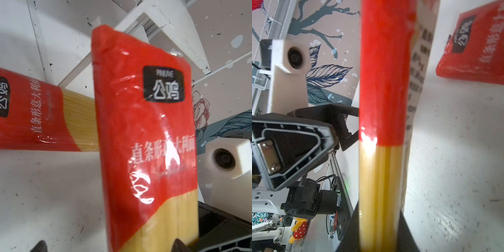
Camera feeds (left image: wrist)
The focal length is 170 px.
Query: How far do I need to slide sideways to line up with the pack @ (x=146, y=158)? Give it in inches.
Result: right 0.8 in
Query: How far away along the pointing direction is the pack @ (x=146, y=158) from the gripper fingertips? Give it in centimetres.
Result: 1.9 cm
